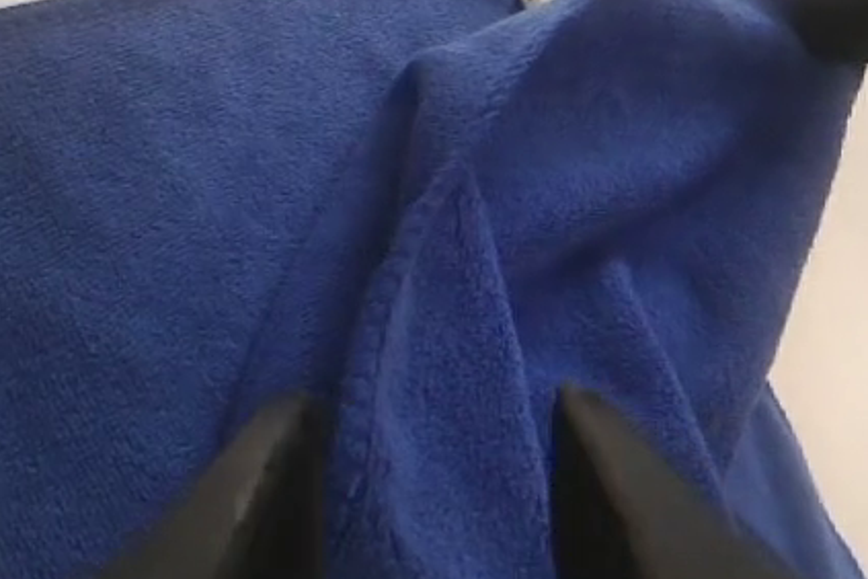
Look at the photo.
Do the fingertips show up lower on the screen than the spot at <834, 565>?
no
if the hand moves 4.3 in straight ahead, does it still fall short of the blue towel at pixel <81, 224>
no
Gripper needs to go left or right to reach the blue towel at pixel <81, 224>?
left
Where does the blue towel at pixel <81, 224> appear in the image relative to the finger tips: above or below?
above
